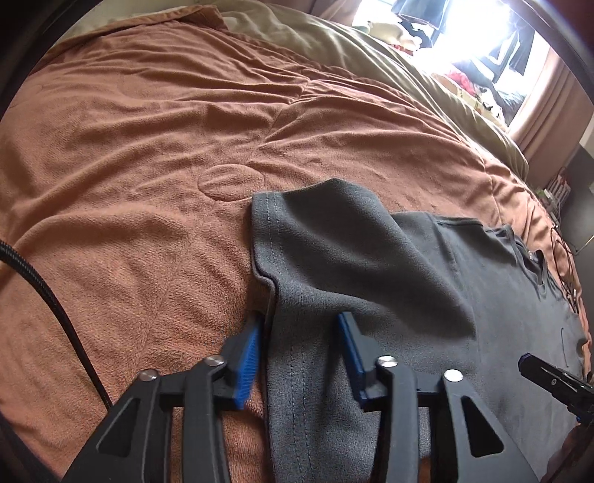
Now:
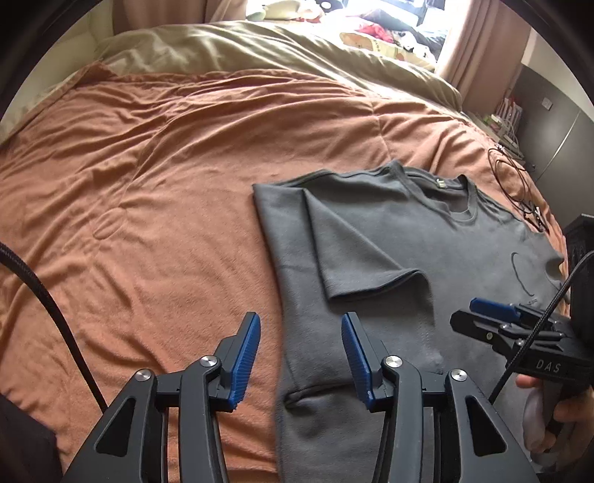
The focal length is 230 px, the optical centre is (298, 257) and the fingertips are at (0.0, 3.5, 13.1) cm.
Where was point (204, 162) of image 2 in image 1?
[363, 160]
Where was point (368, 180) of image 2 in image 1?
[498, 239]
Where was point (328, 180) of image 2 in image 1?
[478, 230]
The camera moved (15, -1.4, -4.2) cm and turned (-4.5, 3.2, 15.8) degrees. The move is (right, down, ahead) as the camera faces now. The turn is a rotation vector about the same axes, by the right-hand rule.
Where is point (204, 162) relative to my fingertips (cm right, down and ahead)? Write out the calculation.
Match in image 1: (363, 160)
Lens distortion: too large to triangulate
Depth ≈ 26.7 cm
Right of the camera ≈ -12.6 cm
Down from the camera ≈ -12.6 cm
Offset = (right, down, depth) - fingertips = (-12.6, -12.6, 26.7) - (0.0, 3.5, 13.1) = (-12.6, -16.1, 13.6) cm
Is that point where the fingertips would close? no
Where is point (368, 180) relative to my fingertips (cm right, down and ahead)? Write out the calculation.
Match in image 1: (498, 239)
Lens distortion: too large to triangulate
Depth ≈ 27.2 cm
Right of the camera ≈ 8.9 cm
Down from the camera ≈ -9.9 cm
Offset = (right, down, depth) - fingertips = (8.9, -9.9, 27.2) - (0.0, 3.5, 13.1) = (8.9, -13.4, 14.1) cm
Is that point where the fingertips would close? no
